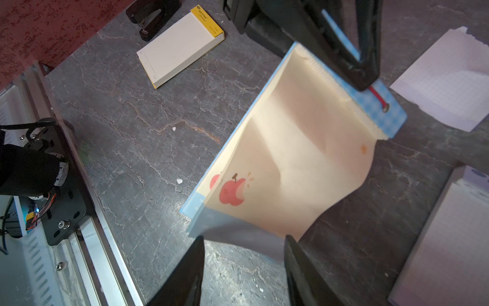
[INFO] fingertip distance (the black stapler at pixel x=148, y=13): 41.1 centimeters.
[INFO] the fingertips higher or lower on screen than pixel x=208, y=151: Lower.
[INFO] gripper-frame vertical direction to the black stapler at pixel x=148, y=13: Up.
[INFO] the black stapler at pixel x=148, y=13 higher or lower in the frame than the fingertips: Higher.
